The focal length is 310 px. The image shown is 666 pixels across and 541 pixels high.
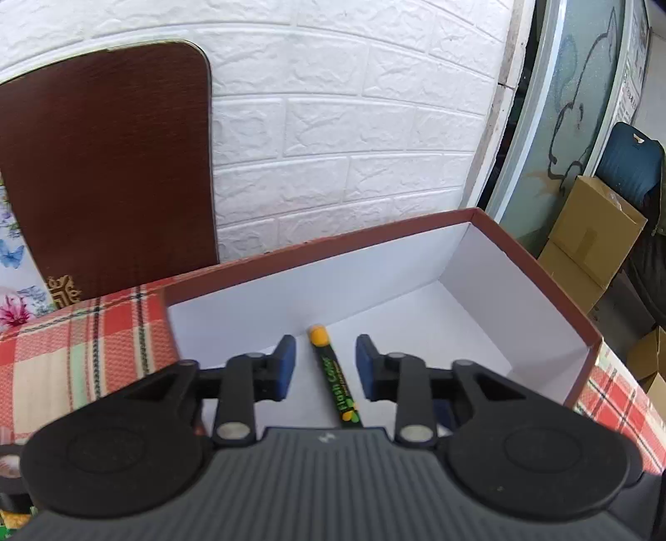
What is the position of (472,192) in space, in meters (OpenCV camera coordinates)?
(0.297, -0.152, 0.562)

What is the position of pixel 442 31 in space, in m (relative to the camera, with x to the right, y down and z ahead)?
(0.161, -0.324, 0.309)

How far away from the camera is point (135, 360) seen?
0.737 ft

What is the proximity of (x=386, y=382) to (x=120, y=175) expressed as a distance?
267 millimetres

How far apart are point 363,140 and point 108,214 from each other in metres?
0.310

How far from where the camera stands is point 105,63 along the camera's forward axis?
158 millimetres

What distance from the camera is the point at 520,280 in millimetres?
251

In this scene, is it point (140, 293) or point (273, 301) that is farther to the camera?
point (140, 293)

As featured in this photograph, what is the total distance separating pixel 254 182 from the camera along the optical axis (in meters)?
0.336

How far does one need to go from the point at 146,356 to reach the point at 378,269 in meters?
0.215

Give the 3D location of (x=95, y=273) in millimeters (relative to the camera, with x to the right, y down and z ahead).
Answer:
(-237, 5, 259)

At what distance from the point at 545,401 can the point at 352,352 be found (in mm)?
213

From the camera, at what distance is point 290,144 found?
12.92 inches

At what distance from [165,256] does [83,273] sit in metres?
0.095

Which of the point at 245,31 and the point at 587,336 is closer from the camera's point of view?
the point at 587,336

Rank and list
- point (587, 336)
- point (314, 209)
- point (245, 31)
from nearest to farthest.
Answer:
1. point (587, 336)
2. point (245, 31)
3. point (314, 209)

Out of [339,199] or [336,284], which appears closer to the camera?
[336,284]

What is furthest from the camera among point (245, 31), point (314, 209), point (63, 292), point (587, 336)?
point (314, 209)

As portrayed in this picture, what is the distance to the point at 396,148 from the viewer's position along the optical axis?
0.413 metres

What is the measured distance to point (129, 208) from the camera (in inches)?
9.67

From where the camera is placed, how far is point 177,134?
0.234m

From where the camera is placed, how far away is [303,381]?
24.0 centimetres

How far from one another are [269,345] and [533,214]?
970mm
